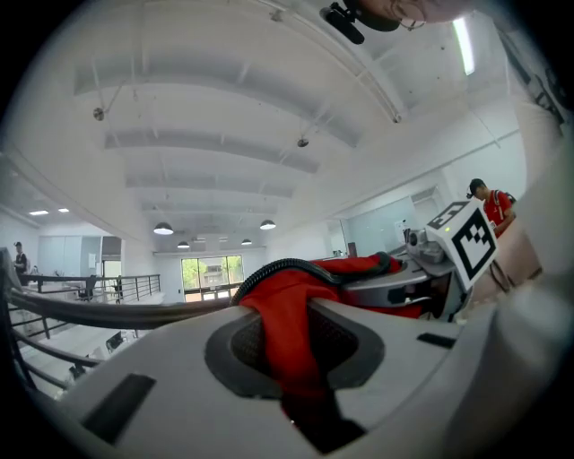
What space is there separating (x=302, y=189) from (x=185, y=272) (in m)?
6.926

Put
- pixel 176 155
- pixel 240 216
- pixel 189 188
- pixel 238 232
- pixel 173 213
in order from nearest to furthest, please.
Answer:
pixel 176 155
pixel 189 188
pixel 173 213
pixel 240 216
pixel 238 232

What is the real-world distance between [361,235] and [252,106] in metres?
5.334

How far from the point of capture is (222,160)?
3.078 m

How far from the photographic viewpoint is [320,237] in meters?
4.491

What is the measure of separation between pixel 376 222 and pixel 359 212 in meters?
0.736

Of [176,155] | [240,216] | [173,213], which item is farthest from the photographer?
[240,216]

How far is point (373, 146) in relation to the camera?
102.00 inches

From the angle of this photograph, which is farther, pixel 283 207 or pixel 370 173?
pixel 283 207

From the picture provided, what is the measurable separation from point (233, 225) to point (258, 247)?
1.969 metres

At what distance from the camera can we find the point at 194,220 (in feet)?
16.945

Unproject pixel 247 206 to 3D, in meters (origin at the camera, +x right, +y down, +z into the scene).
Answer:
(-1.756, -0.962, 5.439)

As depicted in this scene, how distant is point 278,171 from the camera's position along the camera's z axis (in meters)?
3.987

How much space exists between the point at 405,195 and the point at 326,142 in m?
2.997

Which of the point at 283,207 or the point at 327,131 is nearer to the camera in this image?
the point at 327,131

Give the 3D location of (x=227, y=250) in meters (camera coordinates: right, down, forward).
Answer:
(-3.202, 1.077, 6.596)

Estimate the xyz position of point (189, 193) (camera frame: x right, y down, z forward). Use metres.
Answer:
(-3.307, -1.217, 3.830)

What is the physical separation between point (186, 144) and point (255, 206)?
11.626ft

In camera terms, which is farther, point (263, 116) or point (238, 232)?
point (238, 232)

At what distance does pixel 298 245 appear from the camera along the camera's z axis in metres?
5.470

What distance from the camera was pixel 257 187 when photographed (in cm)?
455.8

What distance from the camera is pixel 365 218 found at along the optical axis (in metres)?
4.854

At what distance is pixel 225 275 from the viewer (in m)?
6.865
